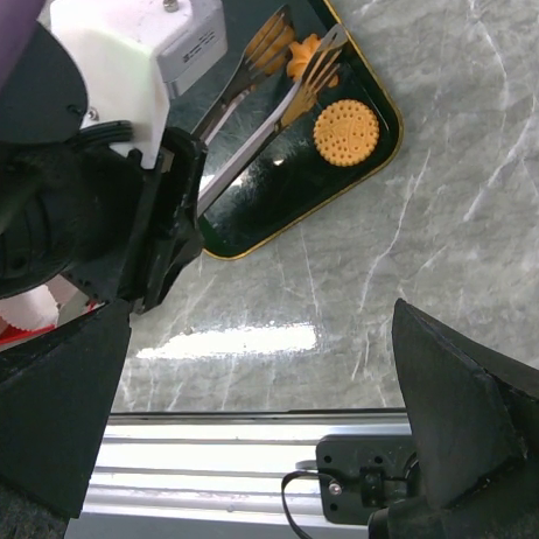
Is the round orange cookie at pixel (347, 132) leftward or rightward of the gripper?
right
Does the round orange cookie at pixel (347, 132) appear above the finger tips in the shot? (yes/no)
yes
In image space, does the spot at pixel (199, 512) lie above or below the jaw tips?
below
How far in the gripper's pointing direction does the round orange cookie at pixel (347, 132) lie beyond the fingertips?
8.1 inches
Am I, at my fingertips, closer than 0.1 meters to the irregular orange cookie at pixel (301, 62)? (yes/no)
no
